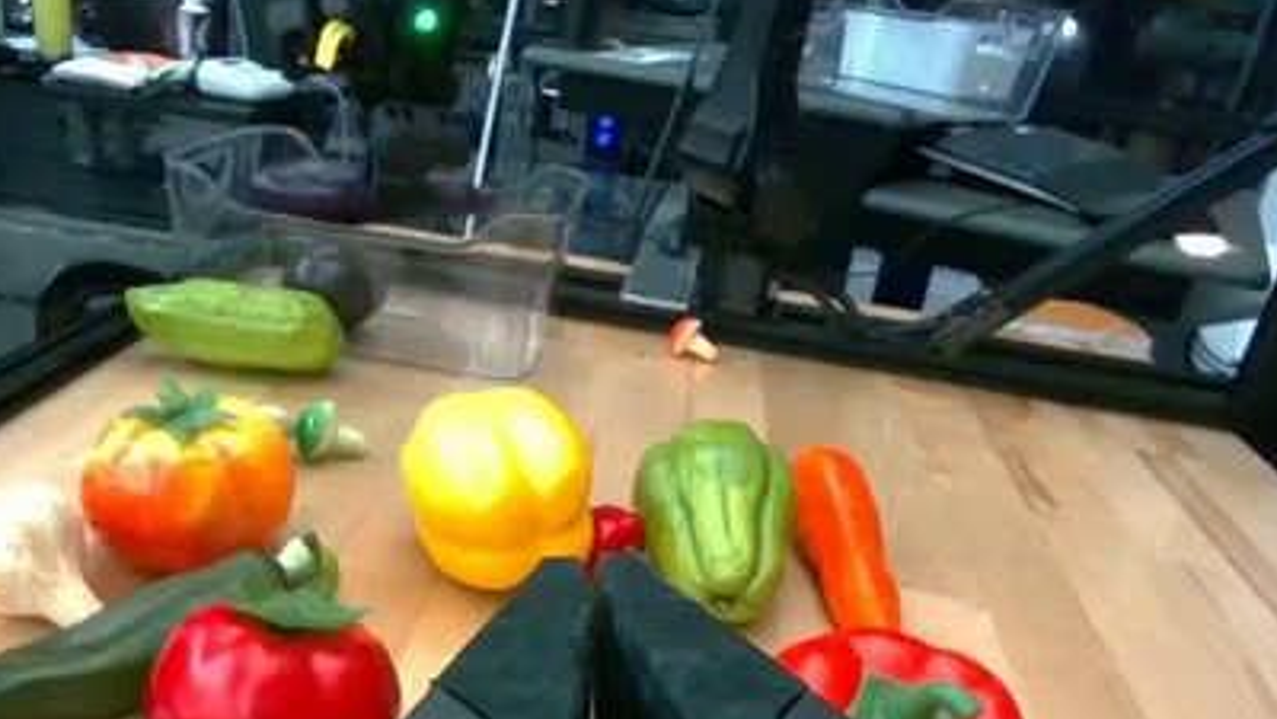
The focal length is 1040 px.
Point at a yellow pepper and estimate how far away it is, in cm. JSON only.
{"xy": [496, 458], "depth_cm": 40.8}
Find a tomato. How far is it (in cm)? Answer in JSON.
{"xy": [189, 458], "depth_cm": 39.1}
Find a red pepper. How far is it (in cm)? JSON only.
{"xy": [921, 695], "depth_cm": 26.6}
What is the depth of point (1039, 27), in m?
1.18
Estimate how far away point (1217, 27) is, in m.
3.51
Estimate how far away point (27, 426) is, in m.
0.52
